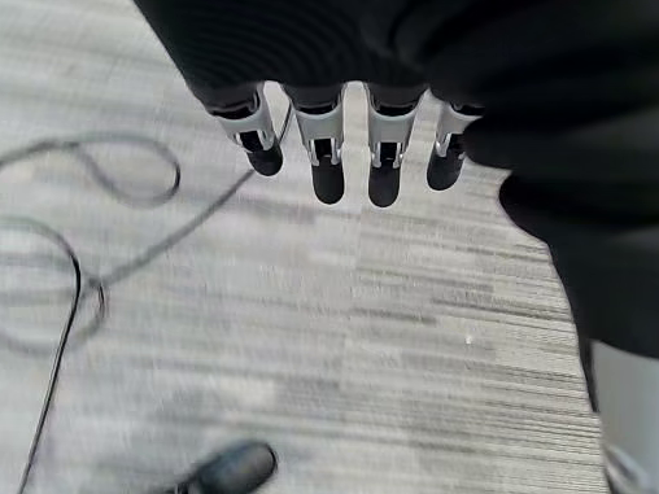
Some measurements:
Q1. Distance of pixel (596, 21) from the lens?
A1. The depth is 1.7 in.

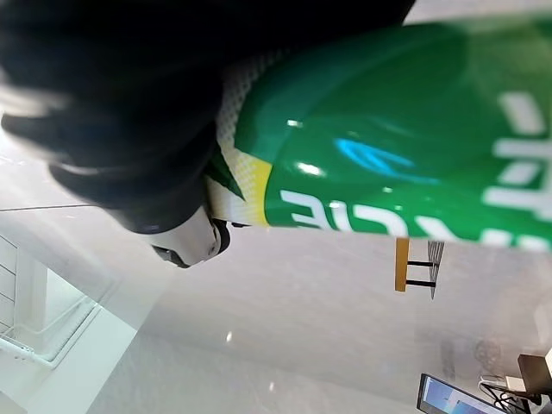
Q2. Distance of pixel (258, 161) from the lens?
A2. The depth is 3.2 in.

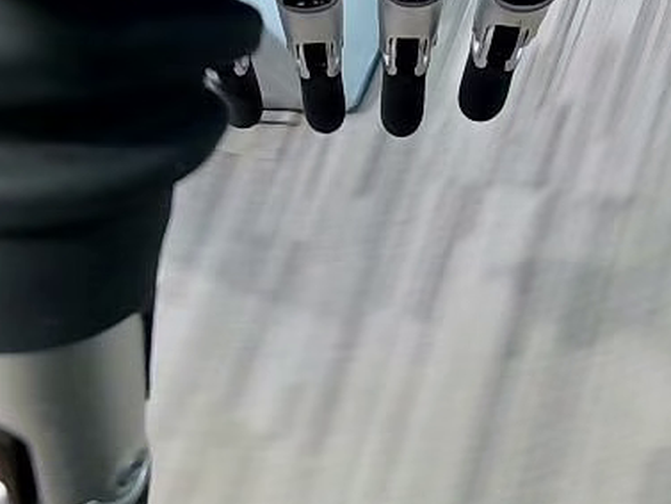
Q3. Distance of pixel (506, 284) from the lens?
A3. The depth is 29.6 in.

